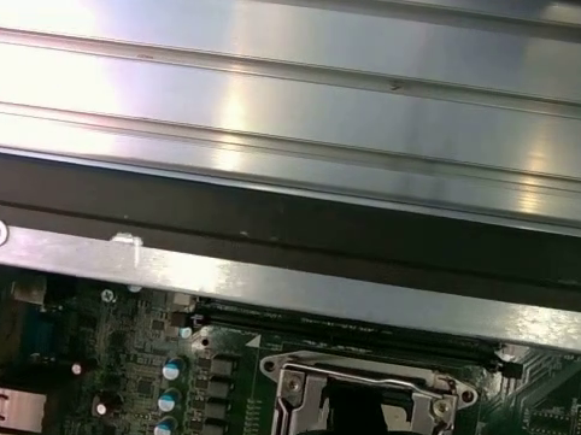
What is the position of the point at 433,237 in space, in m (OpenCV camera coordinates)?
(0.023, 0.003, 0.075)

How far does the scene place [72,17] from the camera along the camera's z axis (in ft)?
0.873

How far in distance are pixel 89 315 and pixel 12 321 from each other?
0.032 metres

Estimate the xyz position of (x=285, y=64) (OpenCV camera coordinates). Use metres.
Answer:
(-0.003, -0.081, 0.256)

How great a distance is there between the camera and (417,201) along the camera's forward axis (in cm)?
24.4

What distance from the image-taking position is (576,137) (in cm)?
23.8

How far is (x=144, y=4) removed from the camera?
0.264 m

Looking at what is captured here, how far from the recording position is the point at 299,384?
0.719 feet

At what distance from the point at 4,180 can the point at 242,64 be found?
19.2 cm

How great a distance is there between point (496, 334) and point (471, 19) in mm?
221

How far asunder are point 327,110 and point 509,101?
9.6 cm

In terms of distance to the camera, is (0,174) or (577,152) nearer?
(0,174)

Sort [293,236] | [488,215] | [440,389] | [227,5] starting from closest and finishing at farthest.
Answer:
[293,236]
[440,389]
[488,215]
[227,5]

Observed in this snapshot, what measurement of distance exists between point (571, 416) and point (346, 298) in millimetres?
200

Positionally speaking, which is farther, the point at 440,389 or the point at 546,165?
the point at 546,165

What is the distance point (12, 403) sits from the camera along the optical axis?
0.685 feet

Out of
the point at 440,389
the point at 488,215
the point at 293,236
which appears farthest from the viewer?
the point at 488,215

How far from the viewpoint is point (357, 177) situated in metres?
0.249

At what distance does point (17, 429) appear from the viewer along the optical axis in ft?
0.689

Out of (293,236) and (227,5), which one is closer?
(293,236)

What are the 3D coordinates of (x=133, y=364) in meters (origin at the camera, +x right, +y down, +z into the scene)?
(-0.075, 0.071, 0.234)

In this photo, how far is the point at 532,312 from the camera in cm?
7.4

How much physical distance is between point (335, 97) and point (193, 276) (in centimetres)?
19.2
